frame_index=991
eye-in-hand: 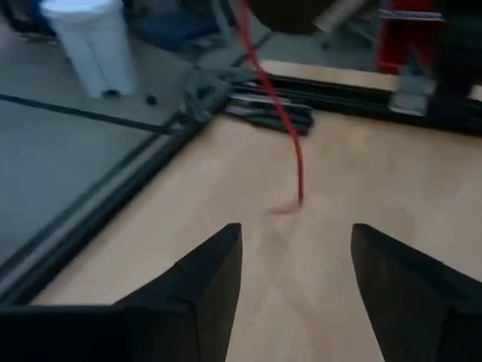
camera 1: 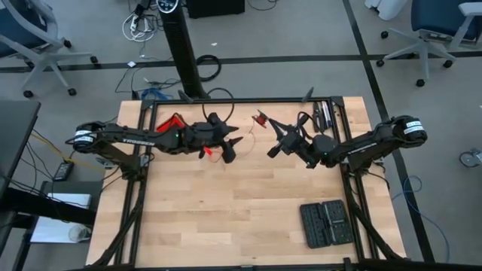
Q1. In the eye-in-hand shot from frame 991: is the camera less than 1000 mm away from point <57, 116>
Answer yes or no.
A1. no

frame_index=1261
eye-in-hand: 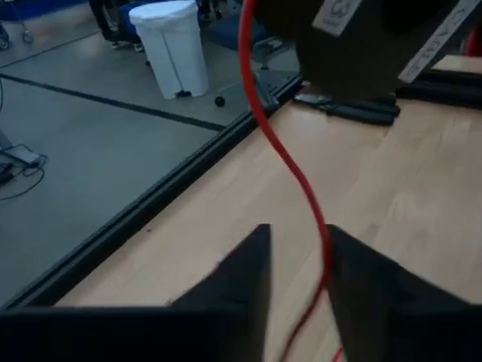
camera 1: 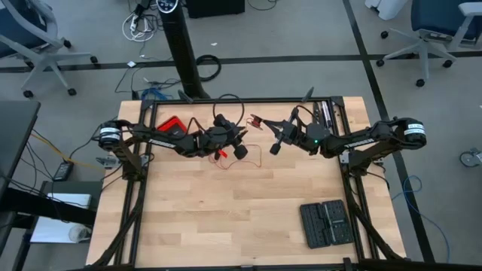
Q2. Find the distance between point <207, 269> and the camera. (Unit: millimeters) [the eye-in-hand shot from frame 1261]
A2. 291

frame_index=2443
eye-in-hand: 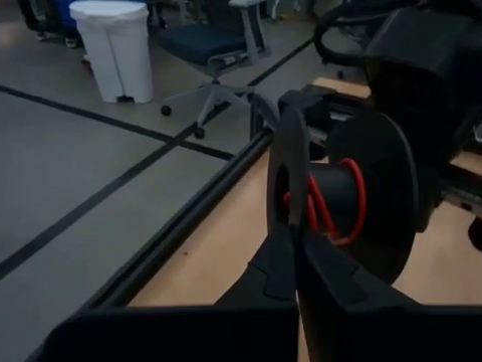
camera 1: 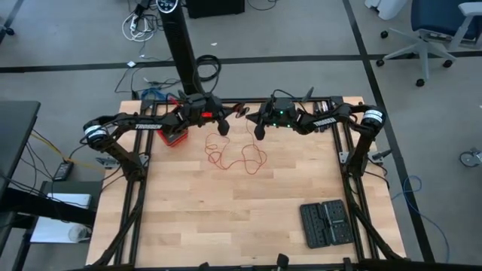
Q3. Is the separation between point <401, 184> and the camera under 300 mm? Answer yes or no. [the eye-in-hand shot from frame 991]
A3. no

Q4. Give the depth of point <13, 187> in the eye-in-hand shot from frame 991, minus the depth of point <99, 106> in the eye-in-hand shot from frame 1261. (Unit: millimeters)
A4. -892

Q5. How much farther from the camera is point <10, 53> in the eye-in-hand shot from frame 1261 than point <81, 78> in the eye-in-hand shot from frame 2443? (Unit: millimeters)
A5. 1368

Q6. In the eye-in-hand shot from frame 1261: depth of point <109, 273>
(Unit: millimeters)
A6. 310

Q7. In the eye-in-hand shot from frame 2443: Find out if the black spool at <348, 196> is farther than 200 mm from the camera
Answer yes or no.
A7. no

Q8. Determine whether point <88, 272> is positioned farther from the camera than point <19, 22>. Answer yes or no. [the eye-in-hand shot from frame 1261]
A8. no

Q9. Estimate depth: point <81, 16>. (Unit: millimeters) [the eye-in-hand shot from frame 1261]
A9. 4815

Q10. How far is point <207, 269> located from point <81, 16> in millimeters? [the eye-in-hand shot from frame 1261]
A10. 5589

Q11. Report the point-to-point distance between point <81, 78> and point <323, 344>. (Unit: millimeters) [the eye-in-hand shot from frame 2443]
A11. 3103

